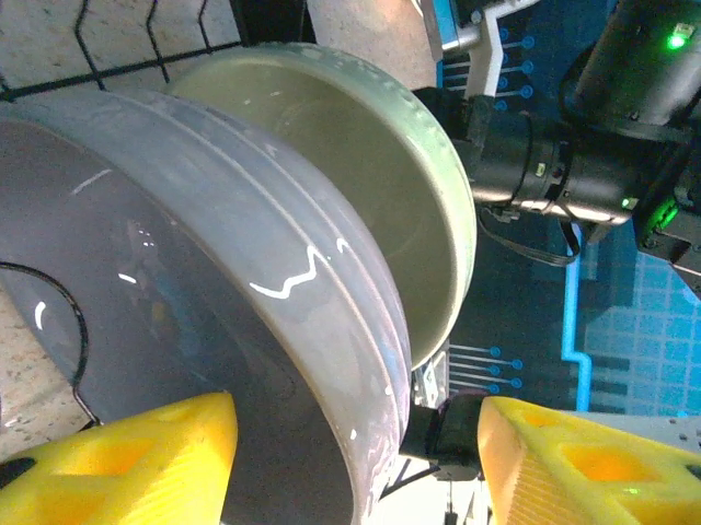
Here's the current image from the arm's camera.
Question: I'm wondering how far the surface at [625, 249] is from the surface at [218, 34].
Options: 43.5cm | 65.3cm
Answer: 65.3cm

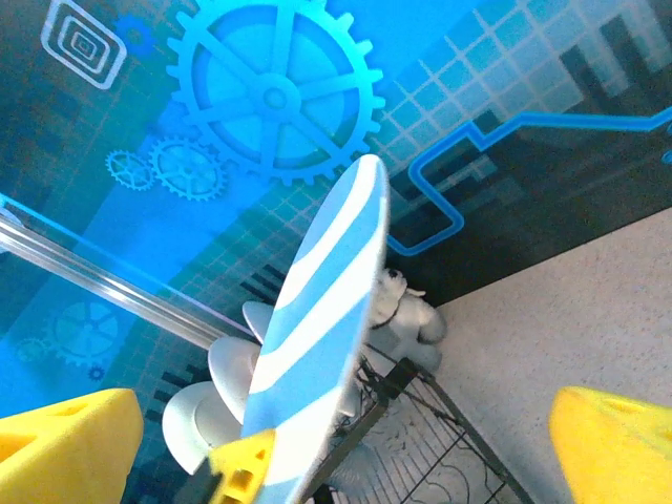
Question: I'm wondering how far the dog figurine at [408, 316] is from the surface at [505, 439].
Options: 24.3cm | 53.5cm | 36.0cm
Answer: 24.3cm

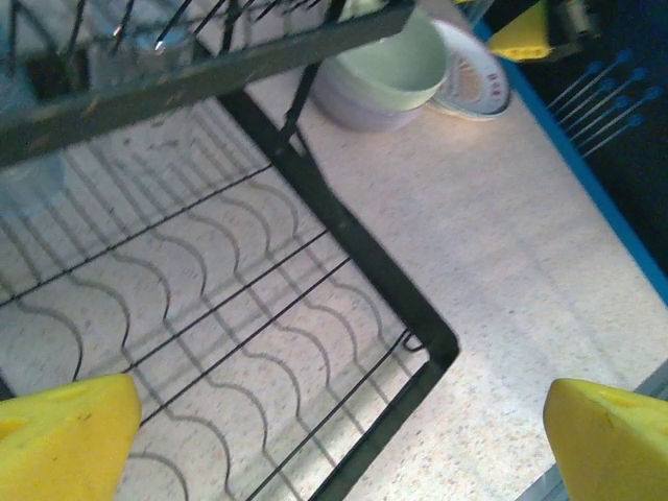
Question: I'm wondering how far the lavender bowl at [350, 104] is from the surface at [263, 74].
Options: 15.0cm | 30.3cm
Answer: 30.3cm

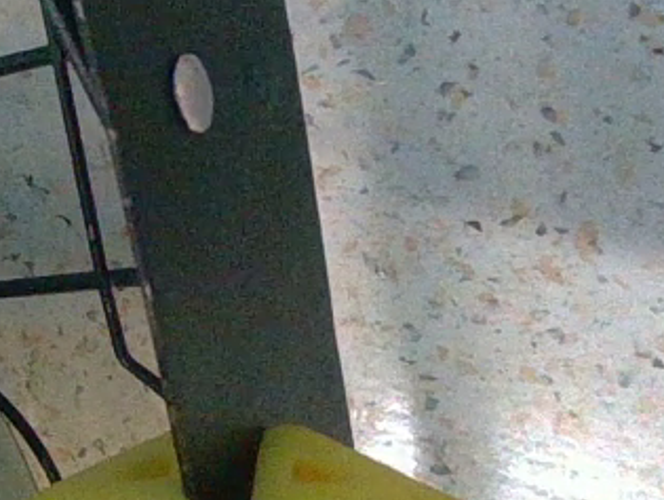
Question: I'm wondering how far the dish rack at [171, 34] is from the surface at [245, 22]. I need it in centimeters.
Answer: 1.9cm.

